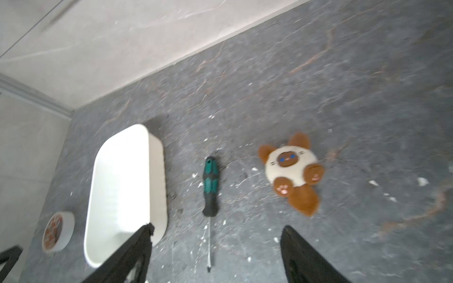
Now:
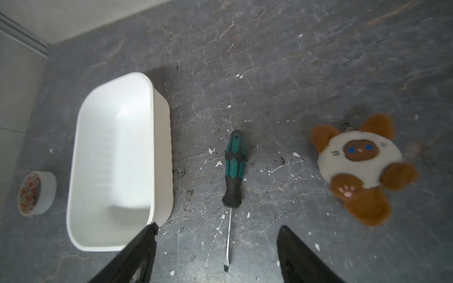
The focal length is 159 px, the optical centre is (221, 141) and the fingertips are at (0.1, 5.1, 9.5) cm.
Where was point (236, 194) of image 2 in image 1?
[212, 206]
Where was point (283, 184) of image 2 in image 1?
[247, 193]
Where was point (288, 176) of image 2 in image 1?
[251, 186]
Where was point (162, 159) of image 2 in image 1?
[156, 185]
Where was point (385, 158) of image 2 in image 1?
[303, 162]
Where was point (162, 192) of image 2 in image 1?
[157, 211]
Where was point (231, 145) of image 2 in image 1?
[205, 168]
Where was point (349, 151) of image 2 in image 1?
[280, 161]
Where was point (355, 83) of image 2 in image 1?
[289, 112]
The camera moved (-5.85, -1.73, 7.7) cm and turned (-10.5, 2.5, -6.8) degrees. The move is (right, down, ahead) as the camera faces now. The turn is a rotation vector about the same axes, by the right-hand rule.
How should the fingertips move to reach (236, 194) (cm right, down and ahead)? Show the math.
Same point in image 1: (212, 206)
Lens distortion: small
With the camera's turn undone = (212, 206) rotated by (10.5, -2.5, 6.8) degrees = (200, 172)
Disparity in x = 200 − 236 = -36 px
Pixels from centre = 200 − 221 = -21 px
Depth = (focal length × move right − pixels from centre × move ahead) ÷ disparity = (159 × (-5.85) − (-21) × 7.7) ÷ (-36) = (-930.15 − (-161.7)) ÷ (-36) = -768.45 ÷ (-36) = 21.3 cm
Right of the camera ≈ 2.1 cm
Down from the camera ≈ 6.6 cm
Offset = (right, down, depth) − fingertips = (2.1, 6.6, 21.3) − (0.1, 5.1, 9.5) = (2.0, 1.5, 11.8) cm
Between the fingers? no
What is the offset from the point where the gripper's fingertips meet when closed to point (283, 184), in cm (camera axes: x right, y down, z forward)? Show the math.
Same point in image 1: (247, 193)
Lens distortion: small
With the camera's turn undone = (247, 193) rotated by (10.5, -2.5, 6.8) degrees = (235, 164)
Disparity in x = 235 − 283 = -48 px
Pixels from centre = 235 − 221 = 14 px
Depth = (focal length × move right − pixels from centre × move ahead) ÷ disparity = (159 × (-5.85) − 14 × 7.7) ÷ (-48) = (-930.15 − 107.8) ÷ (-48) = -1037.95 ÷ (-48) = 21.6 cm
Right of the camera ≈ 8.6 cm
Down from the camera ≈ 5.5 cm
Offset = (right, down, depth) − fingertips = (8.6, 5.5, 21.6) − (0.1, 5.1, 9.5) = (8.5, 0.4, 12.1) cm
Between the fingers? no
